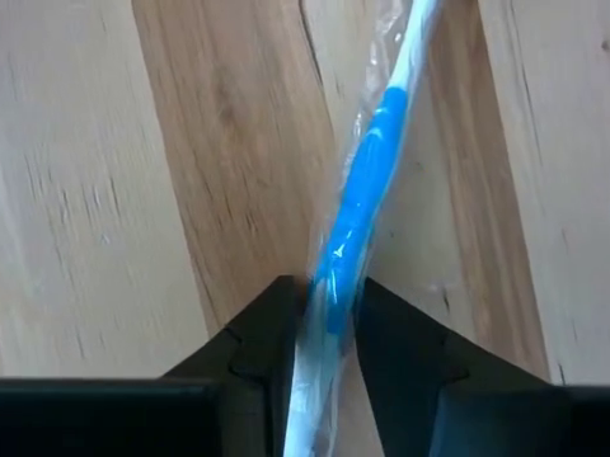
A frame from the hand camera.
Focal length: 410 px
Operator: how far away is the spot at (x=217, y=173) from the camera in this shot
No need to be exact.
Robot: roughly 10 centimetres
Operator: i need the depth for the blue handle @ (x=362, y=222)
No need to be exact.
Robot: roughly 10 centimetres
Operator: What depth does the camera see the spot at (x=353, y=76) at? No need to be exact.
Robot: roughly 10 centimetres
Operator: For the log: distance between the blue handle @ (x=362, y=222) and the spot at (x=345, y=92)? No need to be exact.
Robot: roughly 3 centimetres
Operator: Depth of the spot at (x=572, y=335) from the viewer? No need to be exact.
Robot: roughly 10 centimetres
